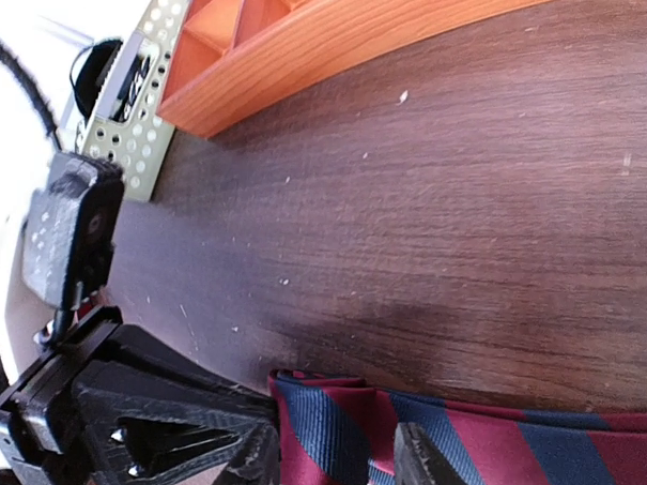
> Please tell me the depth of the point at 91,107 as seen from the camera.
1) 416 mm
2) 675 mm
1
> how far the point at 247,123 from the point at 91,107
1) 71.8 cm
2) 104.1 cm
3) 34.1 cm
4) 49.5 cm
3
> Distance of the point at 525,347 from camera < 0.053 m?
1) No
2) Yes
1
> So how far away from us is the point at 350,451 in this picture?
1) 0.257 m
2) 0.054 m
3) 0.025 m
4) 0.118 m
4
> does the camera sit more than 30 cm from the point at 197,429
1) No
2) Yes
1
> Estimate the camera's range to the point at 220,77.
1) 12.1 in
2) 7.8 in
2
